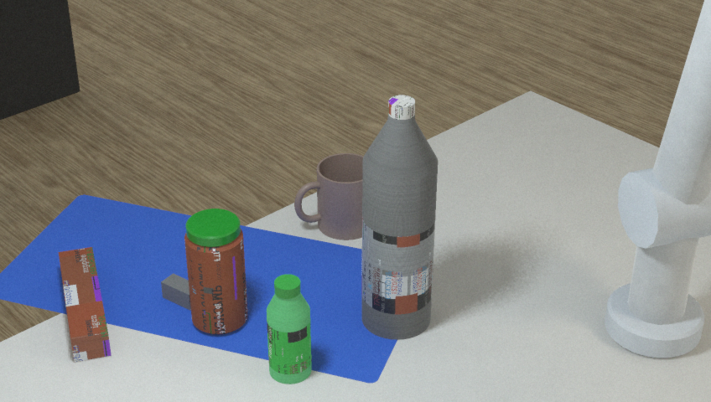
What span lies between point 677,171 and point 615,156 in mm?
539

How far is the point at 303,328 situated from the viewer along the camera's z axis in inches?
53.66

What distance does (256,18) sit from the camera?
421.1 centimetres

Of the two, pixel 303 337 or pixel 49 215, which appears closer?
pixel 303 337

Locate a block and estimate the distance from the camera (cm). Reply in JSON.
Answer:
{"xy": [176, 291], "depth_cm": 151.6}

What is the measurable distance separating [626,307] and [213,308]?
51.1cm

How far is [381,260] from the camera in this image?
141.1 cm

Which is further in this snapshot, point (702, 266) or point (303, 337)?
point (702, 266)

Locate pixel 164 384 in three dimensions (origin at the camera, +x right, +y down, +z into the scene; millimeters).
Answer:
(-225, 218, 1398)

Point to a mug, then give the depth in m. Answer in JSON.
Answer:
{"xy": [336, 197], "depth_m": 1.618}

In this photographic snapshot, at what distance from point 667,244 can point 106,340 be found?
0.68 m

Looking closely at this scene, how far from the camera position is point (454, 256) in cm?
162.1

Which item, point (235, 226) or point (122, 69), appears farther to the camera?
point (122, 69)

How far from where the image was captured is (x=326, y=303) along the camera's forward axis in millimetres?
1531

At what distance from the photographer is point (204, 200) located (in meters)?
3.19

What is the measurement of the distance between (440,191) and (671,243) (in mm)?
460

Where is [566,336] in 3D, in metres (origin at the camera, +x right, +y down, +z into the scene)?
(0.263, 0.169, 1.477)

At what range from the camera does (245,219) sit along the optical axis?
3117 mm

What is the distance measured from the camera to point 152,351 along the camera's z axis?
1450mm
